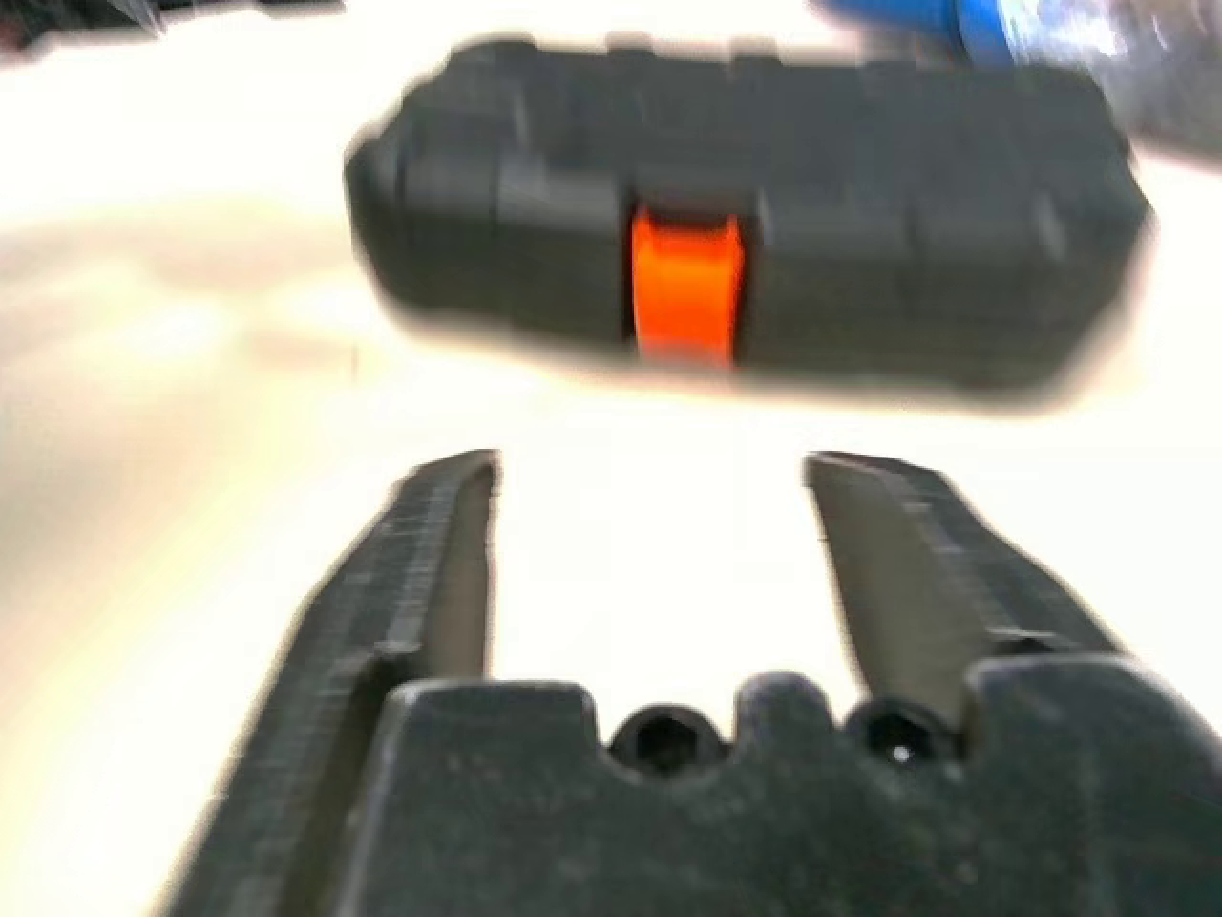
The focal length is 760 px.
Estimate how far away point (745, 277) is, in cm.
19.8
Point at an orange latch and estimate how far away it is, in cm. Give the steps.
Location: (684, 266)
Opposite edges: (678, 354), (689, 228)
Span in pixels = √((689 - 678)² + (354 - 228)²) = 126 px
Actual span ≈ 3.5 cm
Distance = focal length · actual span / span in pixels = 760 · 3.5 / 126 = 21.1 cm
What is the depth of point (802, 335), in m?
0.204
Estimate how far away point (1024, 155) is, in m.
0.203
